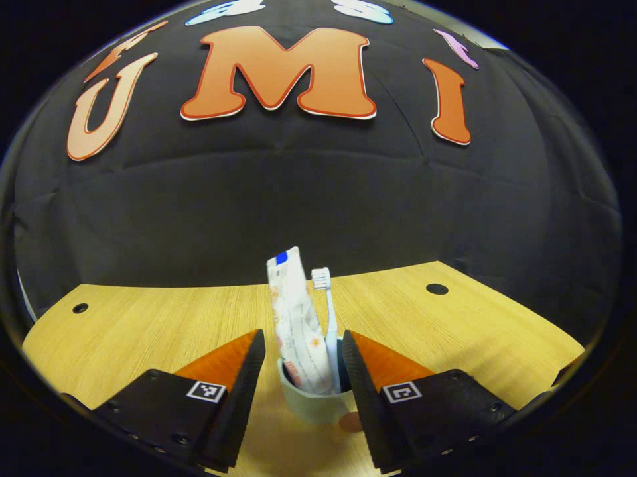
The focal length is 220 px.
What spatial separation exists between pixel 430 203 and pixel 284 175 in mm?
373

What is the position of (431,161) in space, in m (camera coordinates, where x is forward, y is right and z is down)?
(0.442, 0.284, -0.215)

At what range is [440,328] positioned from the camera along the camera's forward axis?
12.31 inches

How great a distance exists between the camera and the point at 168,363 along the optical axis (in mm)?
204

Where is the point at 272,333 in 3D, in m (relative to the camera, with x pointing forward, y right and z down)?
(0.321, -0.076, 0.184)

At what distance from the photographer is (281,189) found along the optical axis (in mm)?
390

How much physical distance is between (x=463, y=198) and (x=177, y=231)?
0.752 m

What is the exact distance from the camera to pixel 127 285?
1.225ft

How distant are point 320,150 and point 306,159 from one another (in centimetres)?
3.4

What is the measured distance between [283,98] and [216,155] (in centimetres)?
17.4

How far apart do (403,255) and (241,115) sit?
0.533 meters

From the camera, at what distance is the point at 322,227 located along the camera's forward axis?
444mm

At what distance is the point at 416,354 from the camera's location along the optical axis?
0.854ft

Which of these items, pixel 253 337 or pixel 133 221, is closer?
pixel 253 337

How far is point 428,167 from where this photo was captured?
0.448 metres

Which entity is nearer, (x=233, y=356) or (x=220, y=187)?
(x=233, y=356)

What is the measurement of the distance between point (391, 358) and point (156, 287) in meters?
0.541

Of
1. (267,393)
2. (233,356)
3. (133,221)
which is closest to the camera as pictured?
(233,356)

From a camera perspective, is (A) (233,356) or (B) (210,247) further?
(B) (210,247)

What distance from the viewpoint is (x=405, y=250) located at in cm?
53.7

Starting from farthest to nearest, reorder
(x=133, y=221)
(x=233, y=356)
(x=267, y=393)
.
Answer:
(x=133, y=221) → (x=267, y=393) → (x=233, y=356)

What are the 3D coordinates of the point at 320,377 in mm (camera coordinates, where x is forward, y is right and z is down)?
(119, 3, 110)

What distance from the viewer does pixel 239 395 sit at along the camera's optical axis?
6.3 cm
